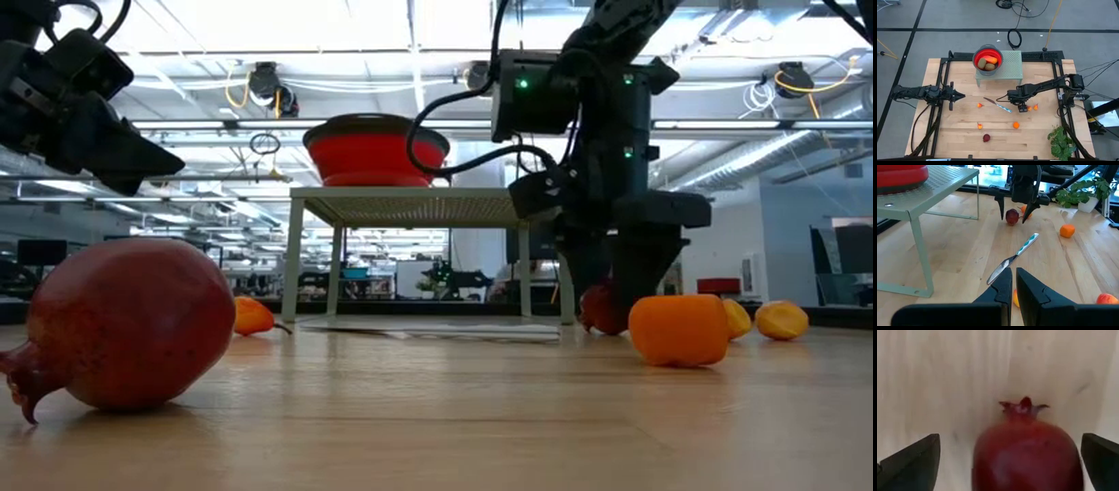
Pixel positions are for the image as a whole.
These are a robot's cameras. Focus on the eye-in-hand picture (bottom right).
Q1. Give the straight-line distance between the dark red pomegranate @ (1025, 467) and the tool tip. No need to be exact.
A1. 1 in.

